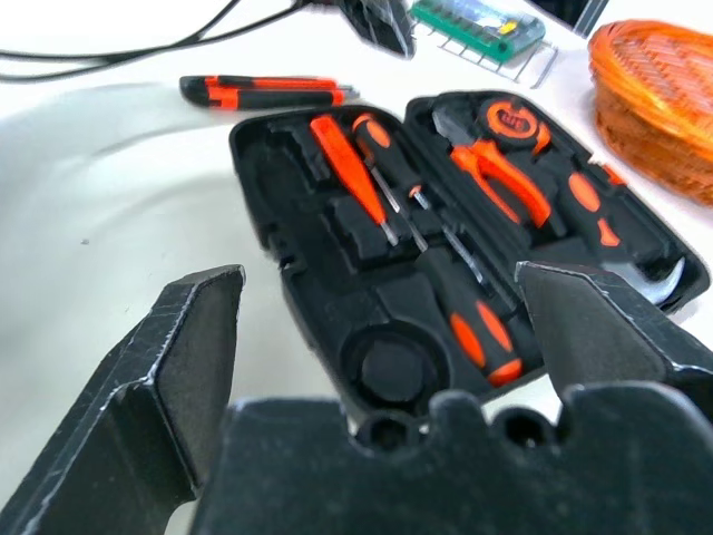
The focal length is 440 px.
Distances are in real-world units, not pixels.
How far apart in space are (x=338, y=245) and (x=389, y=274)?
0.124 feet

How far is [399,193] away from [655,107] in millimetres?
210

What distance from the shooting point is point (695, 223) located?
1.191 ft

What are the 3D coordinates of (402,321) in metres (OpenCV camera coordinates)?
(0.027, 0.030, 0.239)

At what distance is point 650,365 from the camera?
61 millimetres

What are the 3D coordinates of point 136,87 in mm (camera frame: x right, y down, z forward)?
(-180, -149, 360)

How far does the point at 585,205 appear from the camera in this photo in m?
0.316

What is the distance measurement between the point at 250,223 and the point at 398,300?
4.41 inches

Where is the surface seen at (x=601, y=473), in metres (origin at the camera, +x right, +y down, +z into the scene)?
(0.024, 0.020, 0.042)

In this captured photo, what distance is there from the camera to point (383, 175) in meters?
0.319

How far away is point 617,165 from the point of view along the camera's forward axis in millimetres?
396

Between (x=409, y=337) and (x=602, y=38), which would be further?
(x=602, y=38)

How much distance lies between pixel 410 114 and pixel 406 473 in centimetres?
34.9

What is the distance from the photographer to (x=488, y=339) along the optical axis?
23.7 centimetres

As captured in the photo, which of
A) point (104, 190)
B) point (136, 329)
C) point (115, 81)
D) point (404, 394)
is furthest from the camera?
point (115, 81)

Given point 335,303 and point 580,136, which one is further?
point 580,136

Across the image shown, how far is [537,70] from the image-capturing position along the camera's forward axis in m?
0.505

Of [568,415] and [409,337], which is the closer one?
[568,415]

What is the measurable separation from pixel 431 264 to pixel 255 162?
144mm

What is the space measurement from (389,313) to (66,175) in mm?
234

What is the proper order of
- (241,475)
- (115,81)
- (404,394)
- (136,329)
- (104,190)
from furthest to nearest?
(115,81) → (104,190) → (404,394) → (136,329) → (241,475)

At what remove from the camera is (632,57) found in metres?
0.464

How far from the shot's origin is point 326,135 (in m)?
0.323
